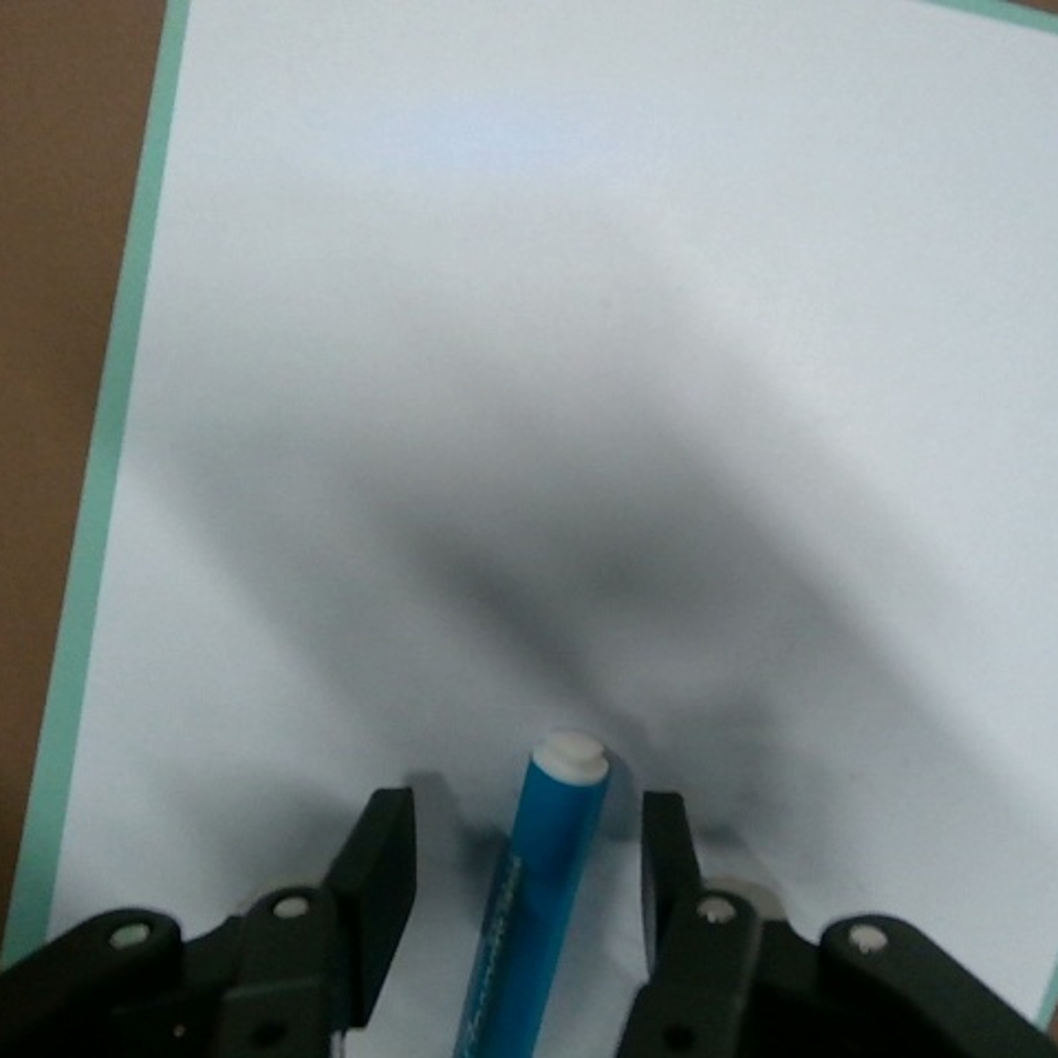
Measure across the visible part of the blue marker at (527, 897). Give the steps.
True size ~ 1.6 cm
Opposite edges: (492, 888), (568, 909)
Apparent size = sqrt((568 - 492)**2 + (909 - 888)**2) = 79 px
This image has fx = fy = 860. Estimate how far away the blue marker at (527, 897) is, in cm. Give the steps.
Depth = focal length * true size / apparent size = 860 * 1.6 / 79 = 17.4 cm
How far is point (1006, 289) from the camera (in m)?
0.157
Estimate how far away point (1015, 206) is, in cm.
15.5
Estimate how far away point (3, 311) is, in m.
0.167
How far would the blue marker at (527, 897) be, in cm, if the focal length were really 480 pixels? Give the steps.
Depth = focal length * true size / apparent size = 480 * 1.6 / 79 = 9.7 cm
